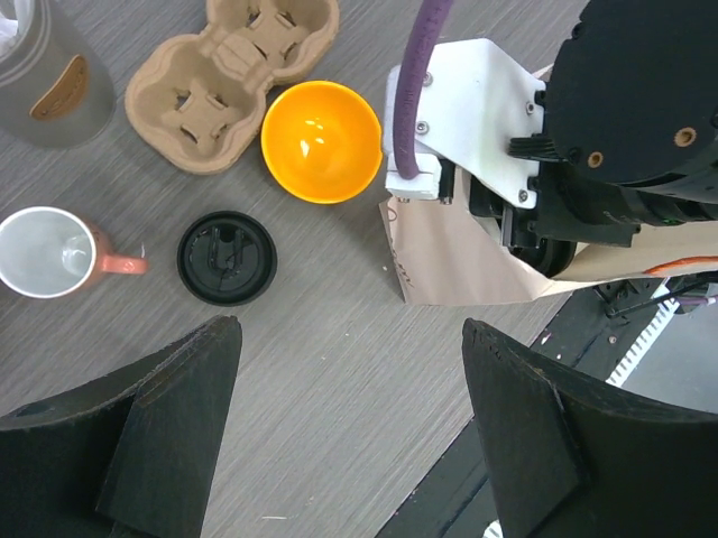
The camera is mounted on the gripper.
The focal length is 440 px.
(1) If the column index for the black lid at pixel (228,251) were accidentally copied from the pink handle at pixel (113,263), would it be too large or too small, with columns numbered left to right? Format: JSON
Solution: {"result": "too small"}
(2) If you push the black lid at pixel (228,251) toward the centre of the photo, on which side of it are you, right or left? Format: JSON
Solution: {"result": "left"}
